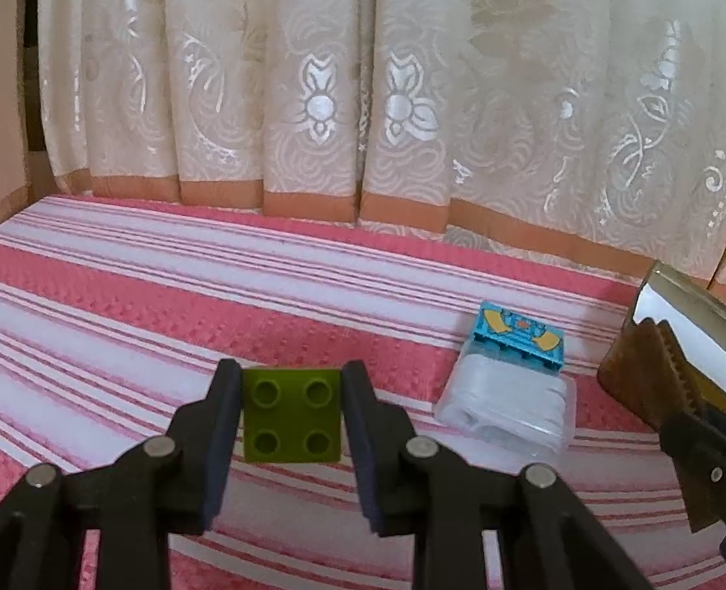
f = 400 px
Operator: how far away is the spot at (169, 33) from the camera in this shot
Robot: about 0.283 metres
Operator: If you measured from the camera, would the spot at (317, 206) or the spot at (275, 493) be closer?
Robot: the spot at (275, 493)
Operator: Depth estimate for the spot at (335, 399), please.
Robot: about 0.118 metres
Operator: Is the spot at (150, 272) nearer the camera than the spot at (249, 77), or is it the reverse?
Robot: the spot at (150, 272)
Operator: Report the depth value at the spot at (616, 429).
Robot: about 0.218 metres
